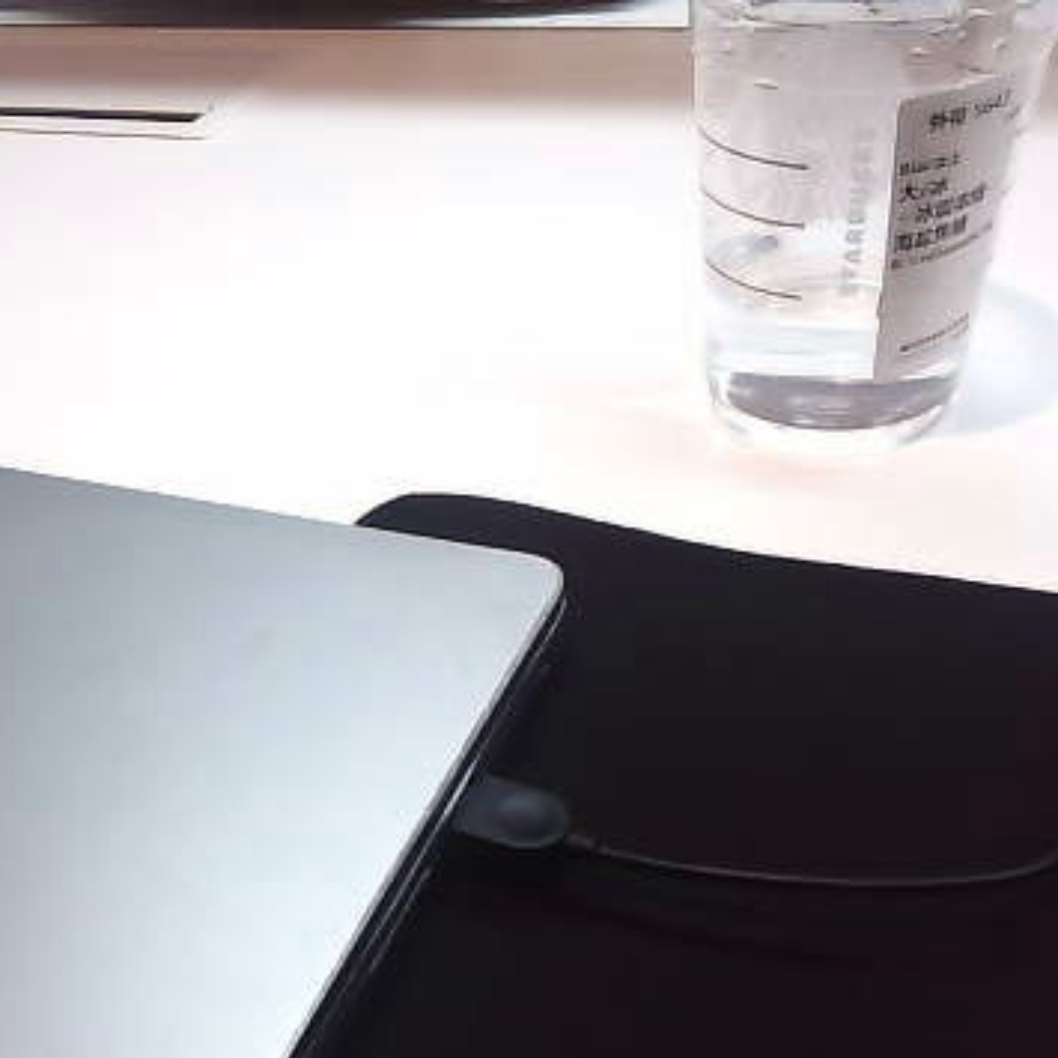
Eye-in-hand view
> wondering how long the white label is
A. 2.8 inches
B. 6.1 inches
A
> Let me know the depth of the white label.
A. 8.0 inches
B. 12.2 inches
B
